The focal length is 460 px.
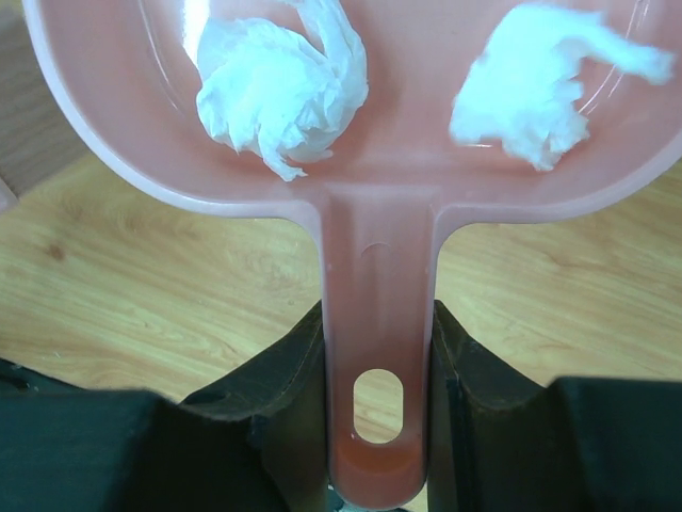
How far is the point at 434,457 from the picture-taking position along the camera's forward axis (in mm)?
110

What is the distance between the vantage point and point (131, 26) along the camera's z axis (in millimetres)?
113

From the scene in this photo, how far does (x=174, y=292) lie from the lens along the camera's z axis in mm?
402

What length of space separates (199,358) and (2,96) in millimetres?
235

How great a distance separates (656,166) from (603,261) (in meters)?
0.282

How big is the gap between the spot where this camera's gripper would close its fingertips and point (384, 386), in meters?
0.250

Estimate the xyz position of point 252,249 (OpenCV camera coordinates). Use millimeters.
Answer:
(-72, -6, 383)

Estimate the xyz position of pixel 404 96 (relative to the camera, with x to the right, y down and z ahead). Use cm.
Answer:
(1.6, -4.0, 11.4)

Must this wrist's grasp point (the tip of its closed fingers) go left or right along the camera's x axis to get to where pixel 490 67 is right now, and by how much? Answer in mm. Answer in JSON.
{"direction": "right", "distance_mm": 30}

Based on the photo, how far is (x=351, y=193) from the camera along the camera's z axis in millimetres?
104

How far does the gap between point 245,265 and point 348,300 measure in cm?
28.8

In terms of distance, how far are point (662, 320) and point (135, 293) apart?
0.432 meters

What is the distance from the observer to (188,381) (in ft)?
1.360

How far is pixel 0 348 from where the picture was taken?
17.45 inches

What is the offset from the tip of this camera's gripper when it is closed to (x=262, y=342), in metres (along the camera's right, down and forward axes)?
(-0.072, 0.057, 0.246)

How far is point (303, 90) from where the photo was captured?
0.112m

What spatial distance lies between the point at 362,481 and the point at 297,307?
10.70 inches

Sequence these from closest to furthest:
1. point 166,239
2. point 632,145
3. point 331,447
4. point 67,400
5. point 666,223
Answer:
1. point 67,400
2. point 632,145
3. point 331,447
4. point 666,223
5. point 166,239

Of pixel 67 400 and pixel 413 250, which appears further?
pixel 413 250

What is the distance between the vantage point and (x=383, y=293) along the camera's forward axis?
4.27 inches

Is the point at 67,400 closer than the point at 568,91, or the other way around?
the point at 67,400

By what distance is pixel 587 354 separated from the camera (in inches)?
13.65

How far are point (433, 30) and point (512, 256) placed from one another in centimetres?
26.9

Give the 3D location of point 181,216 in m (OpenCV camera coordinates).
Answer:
(-0.131, -0.033, 0.390)

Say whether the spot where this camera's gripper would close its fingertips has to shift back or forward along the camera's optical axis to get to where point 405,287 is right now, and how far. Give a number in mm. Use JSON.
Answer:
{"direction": "back", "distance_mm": 42}

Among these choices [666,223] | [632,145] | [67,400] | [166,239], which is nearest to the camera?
[67,400]
